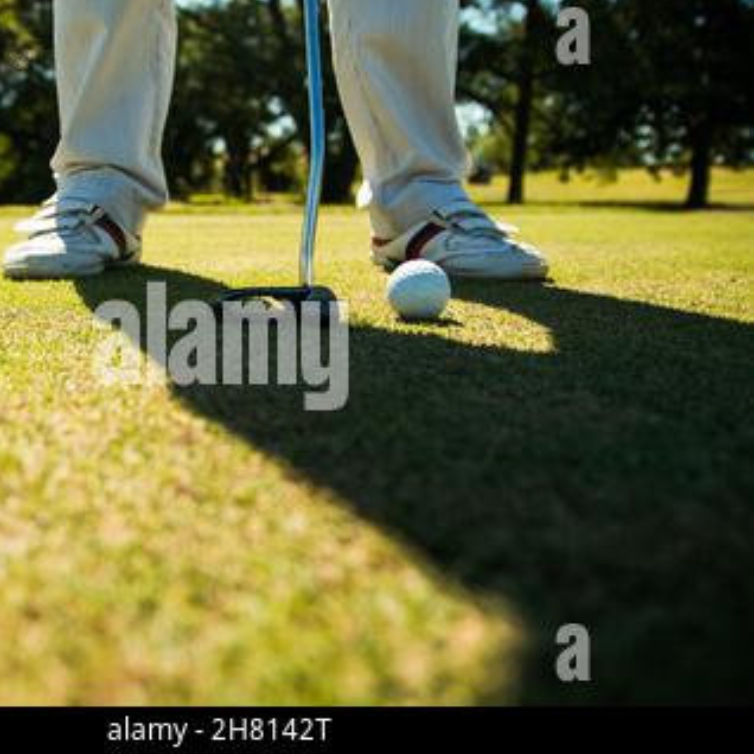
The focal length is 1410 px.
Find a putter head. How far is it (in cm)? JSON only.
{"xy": [288, 297], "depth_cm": 100.6}
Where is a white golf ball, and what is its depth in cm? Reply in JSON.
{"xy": [418, 290], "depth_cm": 98.9}
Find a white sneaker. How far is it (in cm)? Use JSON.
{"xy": [463, 247], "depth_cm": 121.9}
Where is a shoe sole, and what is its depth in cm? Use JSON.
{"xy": [477, 276], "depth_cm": 122.1}
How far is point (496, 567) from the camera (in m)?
0.644
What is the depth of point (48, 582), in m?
0.641
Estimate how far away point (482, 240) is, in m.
1.226
